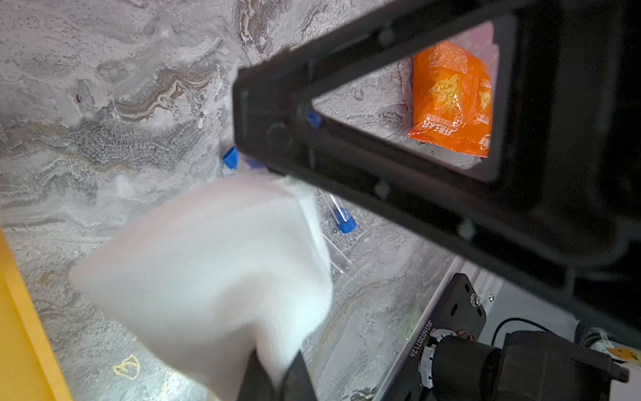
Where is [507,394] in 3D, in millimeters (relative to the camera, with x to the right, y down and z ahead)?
(144, 141, 316)

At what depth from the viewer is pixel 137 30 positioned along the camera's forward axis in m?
0.23

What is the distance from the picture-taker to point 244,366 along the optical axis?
9.5 cm

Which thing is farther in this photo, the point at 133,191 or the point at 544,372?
the point at 544,372

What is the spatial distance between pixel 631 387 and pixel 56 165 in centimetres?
41.5

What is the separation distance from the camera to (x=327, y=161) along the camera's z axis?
0.229 feet

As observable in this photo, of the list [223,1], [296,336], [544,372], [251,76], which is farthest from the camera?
[544,372]

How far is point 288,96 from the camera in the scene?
0.07 meters

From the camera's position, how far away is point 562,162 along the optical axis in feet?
0.21

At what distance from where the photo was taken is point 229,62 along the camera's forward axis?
0.919 ft

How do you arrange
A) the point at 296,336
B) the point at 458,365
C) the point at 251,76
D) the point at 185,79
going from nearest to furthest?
the point at 251,76
the point at 296,336
the point at 185,79
the point at 458,365

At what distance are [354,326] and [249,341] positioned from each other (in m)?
0.27

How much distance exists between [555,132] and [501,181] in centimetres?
2.0

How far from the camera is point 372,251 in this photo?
1.223 feet

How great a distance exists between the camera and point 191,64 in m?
0.26

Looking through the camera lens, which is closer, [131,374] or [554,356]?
[131,374]

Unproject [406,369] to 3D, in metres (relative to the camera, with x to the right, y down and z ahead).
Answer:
(0.082, 0.156, 0.384)

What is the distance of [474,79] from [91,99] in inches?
15.21

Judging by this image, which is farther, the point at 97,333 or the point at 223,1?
the point at 223,1

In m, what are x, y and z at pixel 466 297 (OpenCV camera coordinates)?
(0.167, 0.104, 0.453)

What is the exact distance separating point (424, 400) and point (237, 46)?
1.193 feet

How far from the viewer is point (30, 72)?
0.632 ft
